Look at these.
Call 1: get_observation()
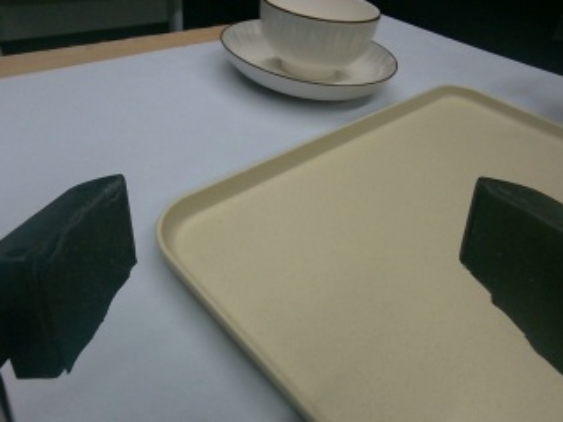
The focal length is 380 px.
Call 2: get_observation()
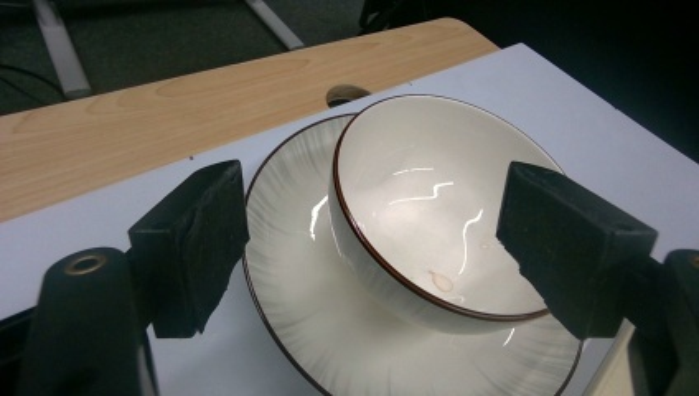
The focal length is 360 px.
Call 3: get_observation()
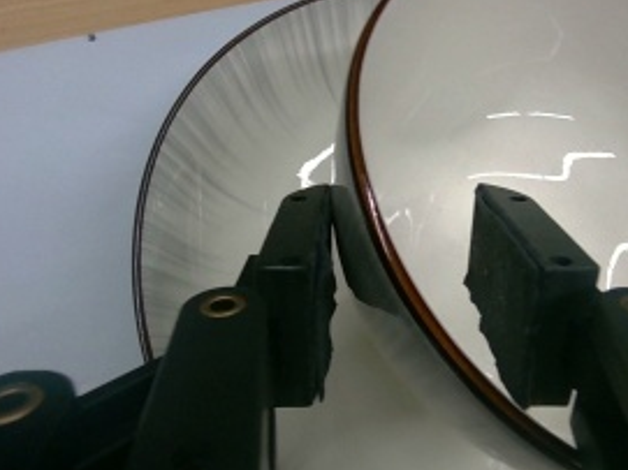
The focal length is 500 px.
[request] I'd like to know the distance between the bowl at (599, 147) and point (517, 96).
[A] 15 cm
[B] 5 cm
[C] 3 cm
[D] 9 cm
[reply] [C]
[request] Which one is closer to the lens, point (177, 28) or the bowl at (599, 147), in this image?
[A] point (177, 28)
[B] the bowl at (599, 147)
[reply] [B]
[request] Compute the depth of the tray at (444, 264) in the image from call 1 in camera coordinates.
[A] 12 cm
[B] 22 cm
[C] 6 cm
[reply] [B]
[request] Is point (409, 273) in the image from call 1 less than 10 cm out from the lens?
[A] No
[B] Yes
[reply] [A]
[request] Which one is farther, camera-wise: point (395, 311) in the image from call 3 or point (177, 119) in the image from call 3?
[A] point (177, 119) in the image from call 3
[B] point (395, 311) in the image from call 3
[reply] [A]
